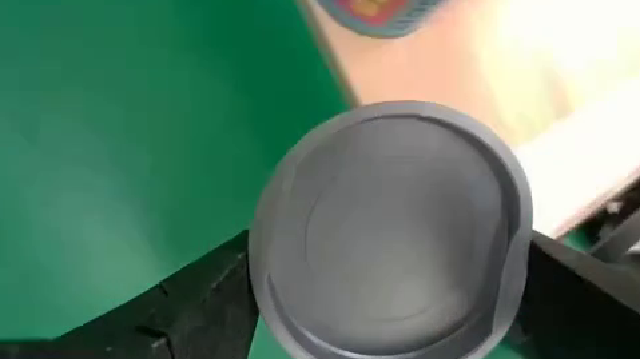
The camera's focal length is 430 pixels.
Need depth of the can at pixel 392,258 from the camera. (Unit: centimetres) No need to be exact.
Looks like 10 centimetres.
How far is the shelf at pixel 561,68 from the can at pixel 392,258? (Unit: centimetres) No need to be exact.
17 centimetres or so.
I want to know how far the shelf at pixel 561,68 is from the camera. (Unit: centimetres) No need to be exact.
21 centimetres.
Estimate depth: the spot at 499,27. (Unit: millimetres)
Somewhere near 205 millimetres.
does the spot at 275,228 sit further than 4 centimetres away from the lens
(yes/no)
Yes.
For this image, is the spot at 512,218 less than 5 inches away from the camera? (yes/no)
Yes.
